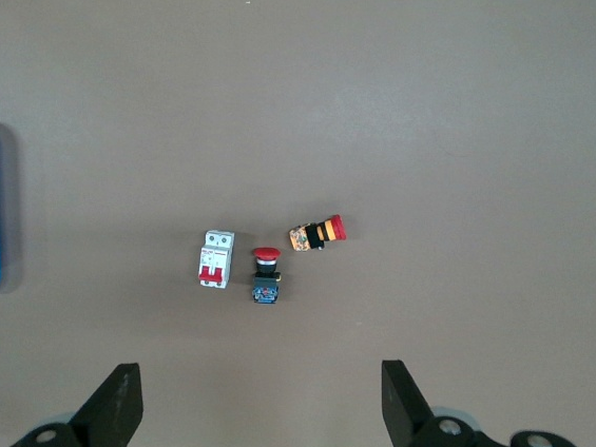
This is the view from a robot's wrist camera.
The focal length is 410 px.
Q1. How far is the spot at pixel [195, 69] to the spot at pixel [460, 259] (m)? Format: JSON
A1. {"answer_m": 0.475}

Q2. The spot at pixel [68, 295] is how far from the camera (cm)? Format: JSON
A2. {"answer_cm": 62.9}

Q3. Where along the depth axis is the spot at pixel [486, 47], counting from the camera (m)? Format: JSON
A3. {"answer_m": 0.564}

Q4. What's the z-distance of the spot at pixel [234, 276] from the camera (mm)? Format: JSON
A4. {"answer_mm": 620}

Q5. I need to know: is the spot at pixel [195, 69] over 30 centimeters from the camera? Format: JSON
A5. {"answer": true}

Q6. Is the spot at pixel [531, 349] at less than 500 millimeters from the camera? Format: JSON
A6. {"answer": false}

